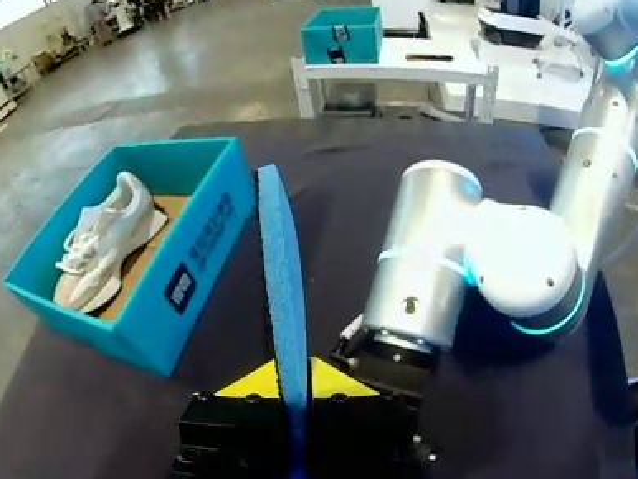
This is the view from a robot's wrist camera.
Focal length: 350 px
The range from the camera to the spot at column 57, row 197 is 2.2 m.
From where the picture was taken, the spot at column 544, row 106 is about 2.0 m away.
Judging by eye, the spot at column 32, row 321 is 1.4 m from the camera.
Between the spot at column 14, row 248 and the spot at column 159, row 161, the one lying at greater depth is the spot at column 14, row 248.
Comparing how far the spot at column 508, row 80 and the spot at column 508, row 413 are from the camera, the farther is the spot at column 508, row 80.
The 3D distance between the spot at column 57, row 197 and the spot at column 159, row 161 comes to 2.3 m.
In the real scene, the spot at column 14, row 248 and the spot at column 32, row 321 are separated by 0.9 m, point to point.
The distance of the spot at column 508, row 413 from the spot at column 544, row 106 is about 2.5 m.
